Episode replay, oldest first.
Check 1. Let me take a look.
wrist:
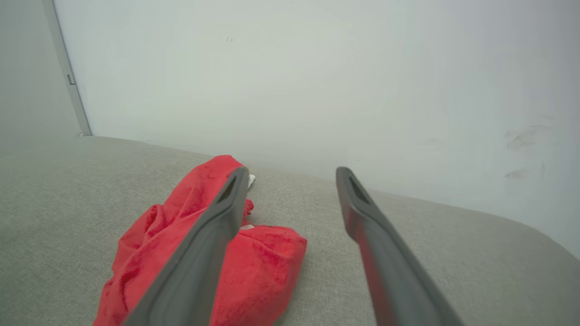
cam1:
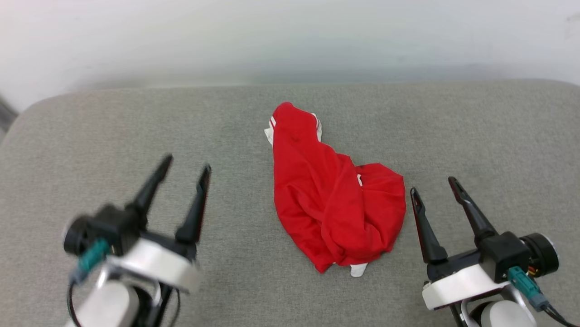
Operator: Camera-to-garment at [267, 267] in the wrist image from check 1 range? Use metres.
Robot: ~0.173 m
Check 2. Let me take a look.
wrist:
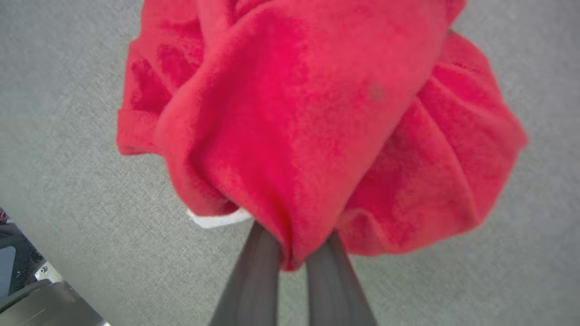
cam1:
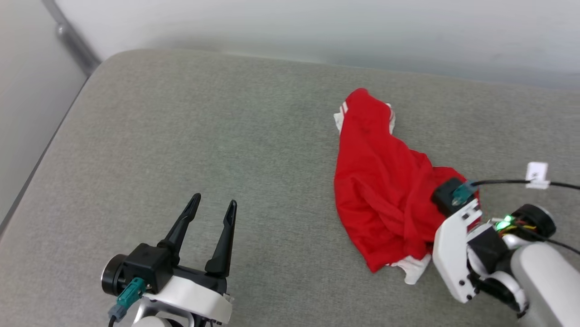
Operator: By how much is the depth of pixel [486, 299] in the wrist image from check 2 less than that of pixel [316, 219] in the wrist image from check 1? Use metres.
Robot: 0.184 m
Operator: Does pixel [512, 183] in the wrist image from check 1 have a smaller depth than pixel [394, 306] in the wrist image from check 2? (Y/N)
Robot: N
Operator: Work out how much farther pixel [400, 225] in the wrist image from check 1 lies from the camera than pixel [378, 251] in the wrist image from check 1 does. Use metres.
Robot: ~0.257 m
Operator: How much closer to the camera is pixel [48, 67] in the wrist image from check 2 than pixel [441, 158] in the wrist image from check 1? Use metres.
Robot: 0.409 m
